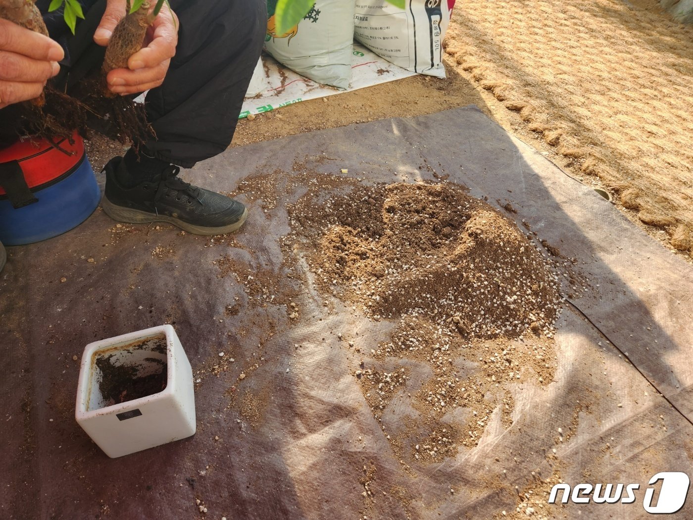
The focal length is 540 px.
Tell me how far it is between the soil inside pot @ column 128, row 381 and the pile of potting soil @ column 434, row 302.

~0.532 m.

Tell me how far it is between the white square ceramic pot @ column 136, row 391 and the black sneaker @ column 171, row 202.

~0.398 m.

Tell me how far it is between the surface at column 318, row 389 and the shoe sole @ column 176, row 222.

~0.455 m.

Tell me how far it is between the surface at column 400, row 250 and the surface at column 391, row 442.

~0.384 m.

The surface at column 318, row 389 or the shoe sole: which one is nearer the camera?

The surface at column 318, row 389.

